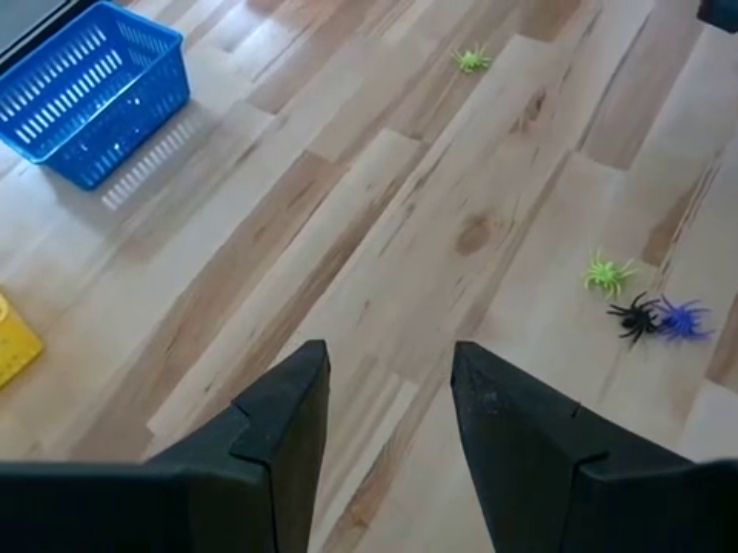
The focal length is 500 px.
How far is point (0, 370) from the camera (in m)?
0.323
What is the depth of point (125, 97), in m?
0.382
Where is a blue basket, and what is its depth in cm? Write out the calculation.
Position in the image: (82, 100)
Opposite edges: (43, 43), (139, 143)
Apparent size = sqrt((139 - 43)**2 + (143 - 43)**2) = 139 px
Physical size ~ 12.1 cm
Depth = focal length * physical size / apparent size = 500 * 12.1 / 139 = 43.5 cm
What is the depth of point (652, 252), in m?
0.318
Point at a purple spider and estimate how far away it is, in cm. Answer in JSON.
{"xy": [680, 315], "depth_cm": 29.7}
